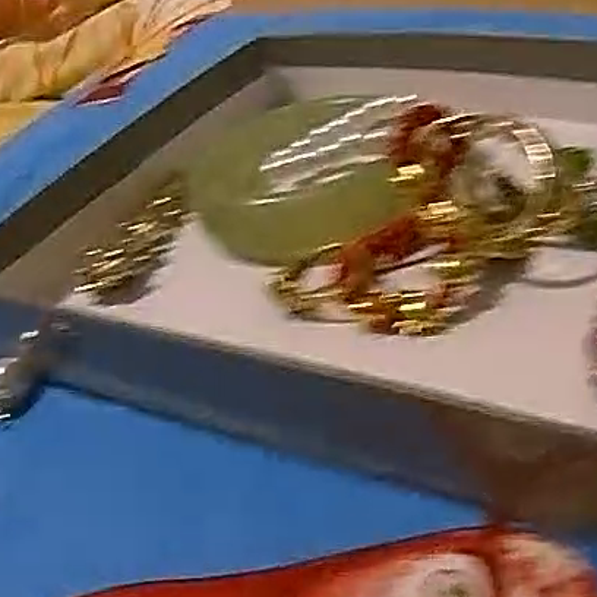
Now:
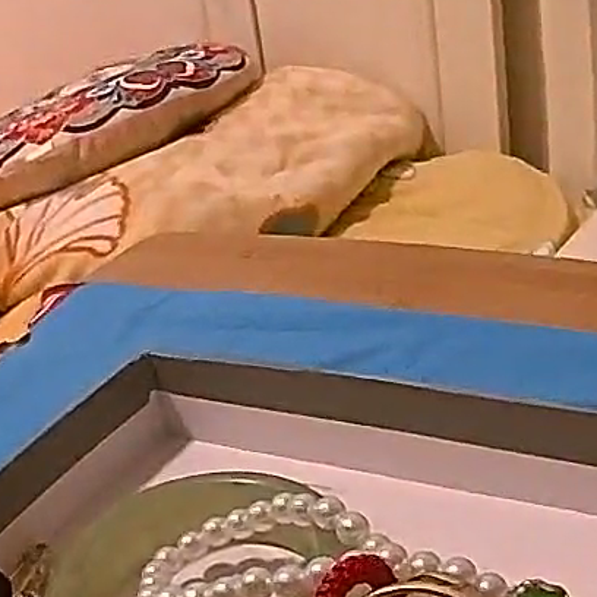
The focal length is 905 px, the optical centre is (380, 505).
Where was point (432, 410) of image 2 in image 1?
[498, 50]
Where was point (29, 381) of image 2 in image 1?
[168, 80]
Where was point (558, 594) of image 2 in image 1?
[584, 153]
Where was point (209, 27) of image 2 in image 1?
out of view
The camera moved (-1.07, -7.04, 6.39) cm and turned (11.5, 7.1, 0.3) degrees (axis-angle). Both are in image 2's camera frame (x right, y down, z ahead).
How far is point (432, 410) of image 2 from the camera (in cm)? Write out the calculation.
In image 1: (498, 50)
Lens distortion: too large to triangulate
Estimated depth ≈ 24.2 cm
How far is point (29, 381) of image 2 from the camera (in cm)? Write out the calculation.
In image 1: (168, 80)
Lens distortion: too large to triangulate
Estimated depth ≈ 33.4 cm
